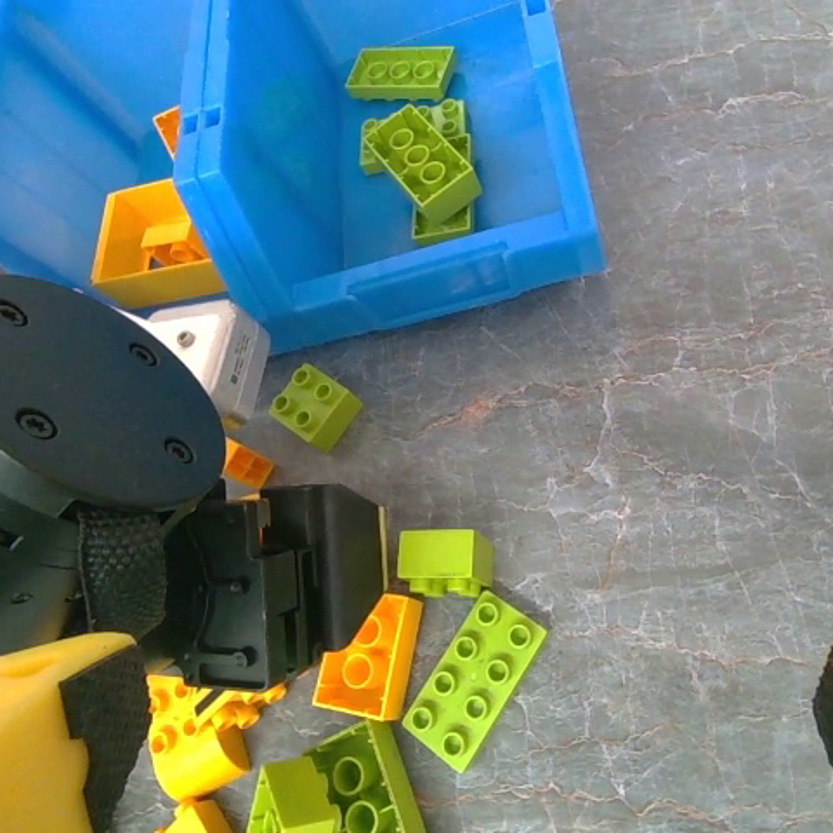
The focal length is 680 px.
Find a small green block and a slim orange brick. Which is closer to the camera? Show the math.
Small green block: pixel (316, 406), depth ~ 33.0 cm
Slim orange brick: pixel (361, 677), depth ~ 27.4 cm
Compare the depths: 27.4 < 33.0
Answer: slim orange brick
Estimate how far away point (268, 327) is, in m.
0.320
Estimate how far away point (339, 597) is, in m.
0.240
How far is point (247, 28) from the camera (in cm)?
32.5
